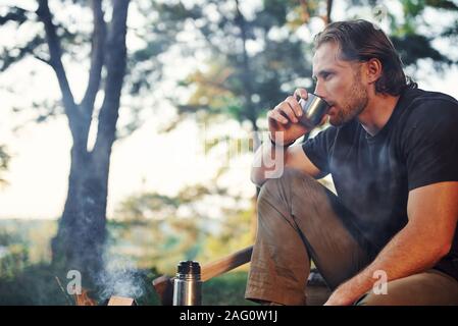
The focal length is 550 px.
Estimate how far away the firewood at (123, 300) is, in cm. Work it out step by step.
Edges: (107, 301), (135, 301)
Actual span across the view: about 8.9 cm
Span in pixels = 135 - 107 = 28 px
Depth = focal length * actual span / span in pixels = 550 * 8.9 / 28 = 174.8 cm
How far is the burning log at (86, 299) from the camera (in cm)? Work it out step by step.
Edges: (75, 302), (96, 302)
Actual span across the view: about 8.1 cm
Span in pixels = 96 - 75 = 21 px
Depth = focal length * actual span / span in pixels = 550 * 8.1 / 21 = 212.1 cm
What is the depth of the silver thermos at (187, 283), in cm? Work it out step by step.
Edges: (188, 260), (186, 305)
Actual span across the view: about 12.6 cm
Span in pixels = sqrt((188 - 186)^2 + (305 - 260)^2) = 45 px
Depth = focal length * actual span / span in pixels = 550 * 12.6 / 45 = 154.0 cm
